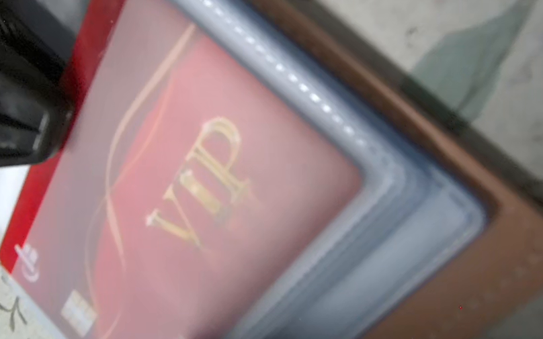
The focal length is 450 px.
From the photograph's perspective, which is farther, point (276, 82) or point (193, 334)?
point (193, 334)

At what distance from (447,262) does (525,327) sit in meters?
0.017

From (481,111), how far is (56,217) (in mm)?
86

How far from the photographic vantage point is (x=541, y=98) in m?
0.066

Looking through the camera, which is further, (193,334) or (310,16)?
(193,334)

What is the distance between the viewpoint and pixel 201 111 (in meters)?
0.076

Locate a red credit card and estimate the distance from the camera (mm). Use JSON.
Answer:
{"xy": [211, 166], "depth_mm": 79}

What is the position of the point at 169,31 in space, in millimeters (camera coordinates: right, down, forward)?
(-18, -22, 73)

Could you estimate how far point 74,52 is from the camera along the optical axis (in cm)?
8.1

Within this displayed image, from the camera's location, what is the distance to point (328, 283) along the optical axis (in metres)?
0.080

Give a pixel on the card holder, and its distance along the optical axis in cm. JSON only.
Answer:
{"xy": [470, 292], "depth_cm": 7.6}

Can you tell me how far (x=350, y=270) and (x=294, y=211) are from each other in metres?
0.013

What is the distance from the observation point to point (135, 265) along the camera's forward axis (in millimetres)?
94

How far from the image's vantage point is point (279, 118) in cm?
7.2

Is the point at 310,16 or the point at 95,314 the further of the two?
the point at 95,314

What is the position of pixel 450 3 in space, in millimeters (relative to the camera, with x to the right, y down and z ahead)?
(25, -22, 66)

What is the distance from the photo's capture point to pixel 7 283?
140mm

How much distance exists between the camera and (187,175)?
8.1cm
